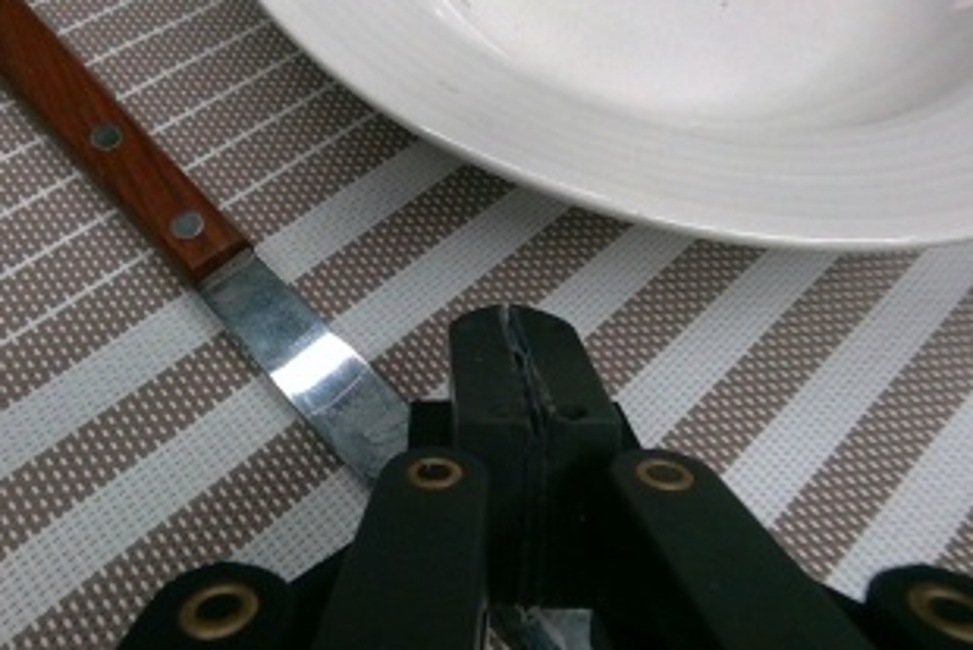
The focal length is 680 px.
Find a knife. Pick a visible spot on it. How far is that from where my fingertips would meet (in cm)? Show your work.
Where the fingertips would meet: at (504, 366), depth ~ 11.4 cm
Knife: at (346, 400), depth ~ 11.9 cm
Forward = object depth - fingertip depth = 11.9 - 11.4 = 0.5 cm
Right of the fingertips ~ -2.7 cm
Down from the fingertips ~ 0.6 cm
Straight-line distance = sqrt(forward**2 + right**2 + down**2) = sqrt(0.5**2 + (-2.7)**2 + 0.6**2) = 2.8 cm
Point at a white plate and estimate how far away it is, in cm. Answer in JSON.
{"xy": [836, 95], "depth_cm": 14.8}
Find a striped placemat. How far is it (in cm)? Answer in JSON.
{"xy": [45, 453], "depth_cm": 11.4}
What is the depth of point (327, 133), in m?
0.147
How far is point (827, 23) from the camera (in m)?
0.164
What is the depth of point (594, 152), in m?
0.108
